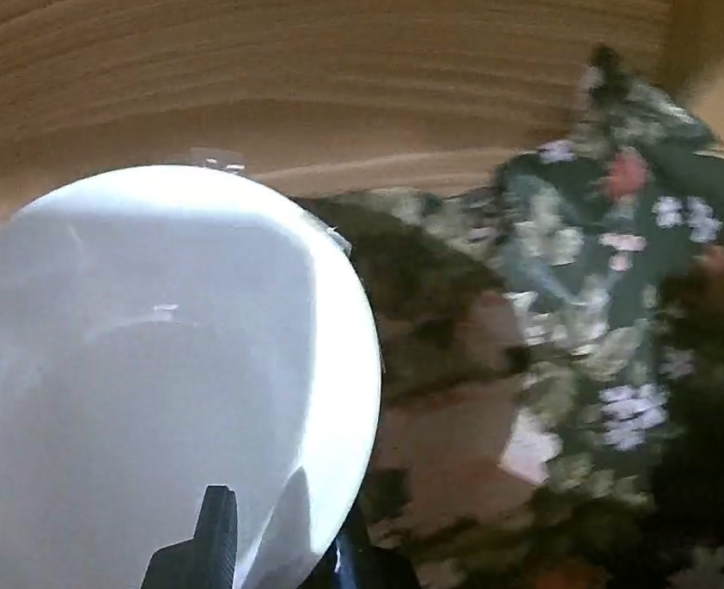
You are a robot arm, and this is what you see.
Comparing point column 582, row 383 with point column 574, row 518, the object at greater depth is point column 582, row 383.
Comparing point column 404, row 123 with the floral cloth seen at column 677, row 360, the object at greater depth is point column 404, row 123.
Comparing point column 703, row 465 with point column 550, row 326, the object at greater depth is point column 550, row 326.
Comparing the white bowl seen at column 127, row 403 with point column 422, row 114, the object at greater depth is point column 422, row 114.
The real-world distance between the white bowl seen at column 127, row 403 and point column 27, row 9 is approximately 14 cm.
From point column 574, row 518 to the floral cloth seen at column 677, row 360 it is 7 cm.
